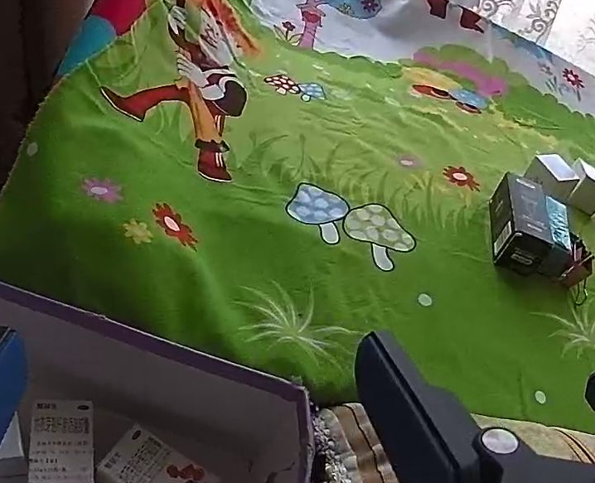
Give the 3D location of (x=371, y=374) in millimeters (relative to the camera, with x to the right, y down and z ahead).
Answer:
(17, 30, 111)

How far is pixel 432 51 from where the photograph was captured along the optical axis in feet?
2.217

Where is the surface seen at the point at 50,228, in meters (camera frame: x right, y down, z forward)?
(-0.142, -0.006, 0.271)

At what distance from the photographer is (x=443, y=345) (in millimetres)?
325

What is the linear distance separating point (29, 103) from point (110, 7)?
40.1cm

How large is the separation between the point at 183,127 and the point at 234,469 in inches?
10.18

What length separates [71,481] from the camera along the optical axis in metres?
0.261

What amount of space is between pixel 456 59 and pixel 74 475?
67.7cm

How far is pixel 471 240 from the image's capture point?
0.411 meters

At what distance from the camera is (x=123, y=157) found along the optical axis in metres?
0.313

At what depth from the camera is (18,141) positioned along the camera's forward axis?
0.691 meters

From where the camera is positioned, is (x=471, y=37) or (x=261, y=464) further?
(x=471, y=37)

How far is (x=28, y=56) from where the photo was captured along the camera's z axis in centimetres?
61.2

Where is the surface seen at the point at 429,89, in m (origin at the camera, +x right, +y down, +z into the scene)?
(0.170, -0.182, 0.604)

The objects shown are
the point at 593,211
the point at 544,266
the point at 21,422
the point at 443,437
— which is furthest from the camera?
the point at 593,211

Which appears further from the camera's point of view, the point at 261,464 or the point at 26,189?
the point at 261,464

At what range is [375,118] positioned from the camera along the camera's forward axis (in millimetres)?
506

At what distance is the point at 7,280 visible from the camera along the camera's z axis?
0.872 feet

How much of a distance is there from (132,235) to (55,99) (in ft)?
0.364

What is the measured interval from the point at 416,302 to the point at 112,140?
23.2 centimetres

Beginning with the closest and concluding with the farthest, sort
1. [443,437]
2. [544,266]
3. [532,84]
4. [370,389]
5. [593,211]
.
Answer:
[443,437], [370,389], [544,266], [593,211], [532,84]

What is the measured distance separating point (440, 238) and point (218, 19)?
31.3 centimetres
